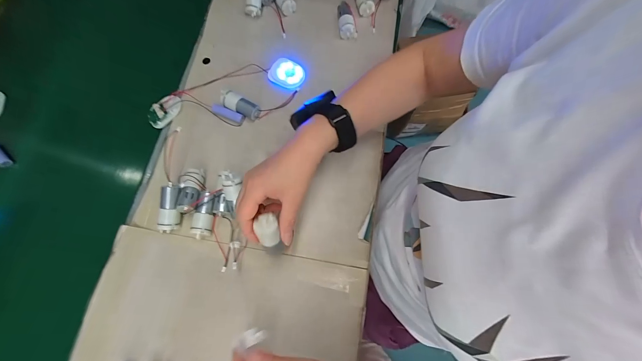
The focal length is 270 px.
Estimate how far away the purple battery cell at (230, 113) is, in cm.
42.7
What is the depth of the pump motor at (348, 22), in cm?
46.6
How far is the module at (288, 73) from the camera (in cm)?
45.1
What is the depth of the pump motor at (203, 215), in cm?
37.3
